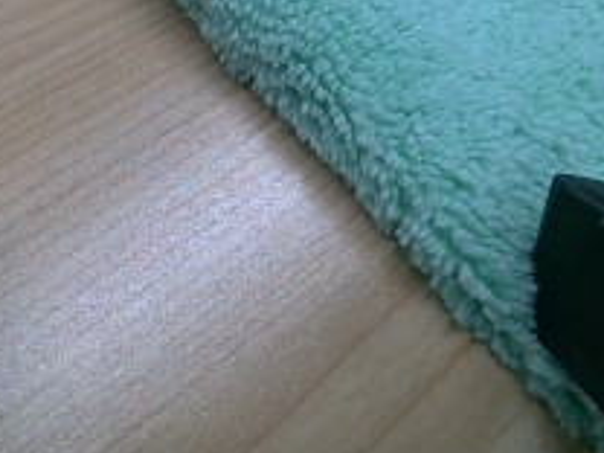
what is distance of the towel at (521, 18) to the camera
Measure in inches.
Approximately 4.3 in

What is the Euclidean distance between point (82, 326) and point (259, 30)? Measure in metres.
Approximately 0.052 m

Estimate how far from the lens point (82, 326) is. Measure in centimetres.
Approximately 9.1 cm

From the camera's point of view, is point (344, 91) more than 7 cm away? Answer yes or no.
Yes

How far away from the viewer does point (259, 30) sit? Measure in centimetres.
Approximately 9.5 cm

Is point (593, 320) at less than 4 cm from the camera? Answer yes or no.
No

